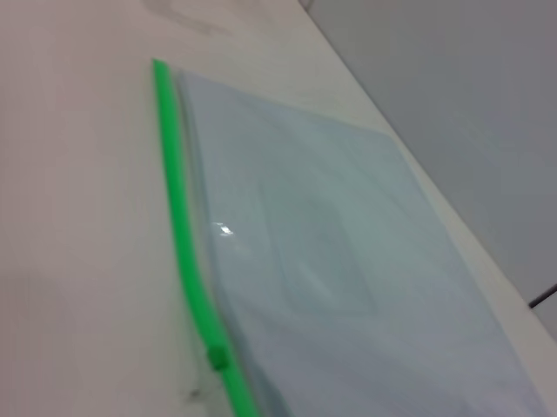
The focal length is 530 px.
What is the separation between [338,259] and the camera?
0.326 meters

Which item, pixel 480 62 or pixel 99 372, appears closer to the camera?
pixel 99 372

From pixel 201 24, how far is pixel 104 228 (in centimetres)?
24.9

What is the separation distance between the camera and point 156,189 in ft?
0.950

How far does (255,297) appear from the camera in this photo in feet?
0.891

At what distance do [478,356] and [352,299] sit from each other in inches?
3.68

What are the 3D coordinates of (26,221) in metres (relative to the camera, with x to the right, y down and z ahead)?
(-0.115, 0.005, 0.237)

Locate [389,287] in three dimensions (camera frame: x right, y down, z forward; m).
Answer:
(0.066, 0.049, 0.333)

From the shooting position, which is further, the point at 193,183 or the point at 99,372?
the point at 193,183

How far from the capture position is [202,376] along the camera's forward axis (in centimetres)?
22.9

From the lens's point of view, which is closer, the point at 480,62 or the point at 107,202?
the point at 107,202

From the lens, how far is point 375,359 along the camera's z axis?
285 mm

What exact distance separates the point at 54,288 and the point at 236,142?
0.548ft

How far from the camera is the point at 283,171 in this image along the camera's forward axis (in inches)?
14.17

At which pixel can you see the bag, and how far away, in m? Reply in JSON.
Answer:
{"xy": [339, 261], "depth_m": 0.326}

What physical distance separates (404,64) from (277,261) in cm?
29.6

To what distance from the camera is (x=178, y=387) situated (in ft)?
0.724

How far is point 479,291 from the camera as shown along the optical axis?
0.383m
